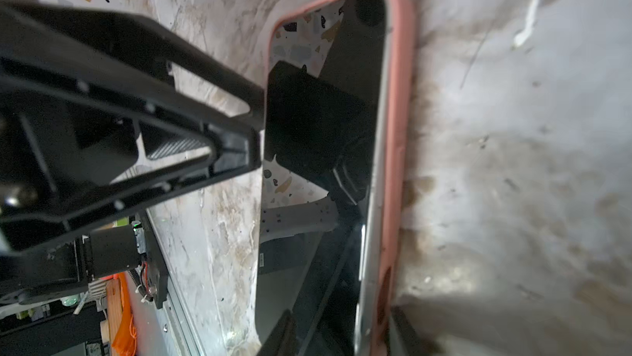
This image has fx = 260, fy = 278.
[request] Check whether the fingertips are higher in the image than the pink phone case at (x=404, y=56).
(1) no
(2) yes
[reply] 1
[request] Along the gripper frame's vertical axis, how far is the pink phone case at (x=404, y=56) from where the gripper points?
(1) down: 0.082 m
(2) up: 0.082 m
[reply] 2
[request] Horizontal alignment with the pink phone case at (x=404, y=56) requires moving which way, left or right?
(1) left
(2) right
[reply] 2
